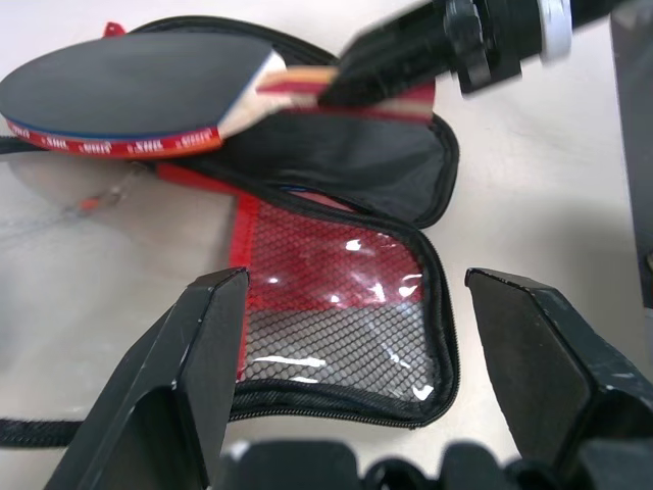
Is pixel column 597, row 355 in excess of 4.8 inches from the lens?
no
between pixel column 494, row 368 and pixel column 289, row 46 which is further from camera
pixel column 289, row 46
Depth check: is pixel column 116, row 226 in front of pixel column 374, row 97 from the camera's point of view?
no
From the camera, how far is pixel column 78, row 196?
roughly 9.3 inches
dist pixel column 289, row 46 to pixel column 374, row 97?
roughly 6.6 inches
